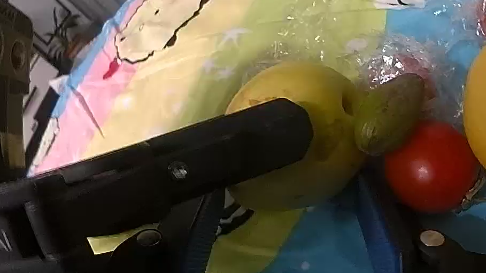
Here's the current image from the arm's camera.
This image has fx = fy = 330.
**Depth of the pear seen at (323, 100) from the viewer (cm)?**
10.6 cm

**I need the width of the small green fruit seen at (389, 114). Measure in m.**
0.019 m

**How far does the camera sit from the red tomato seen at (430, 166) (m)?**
0.092 m

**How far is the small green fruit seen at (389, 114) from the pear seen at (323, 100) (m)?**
0.022 m

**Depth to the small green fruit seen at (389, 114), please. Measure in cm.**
9.5 cm

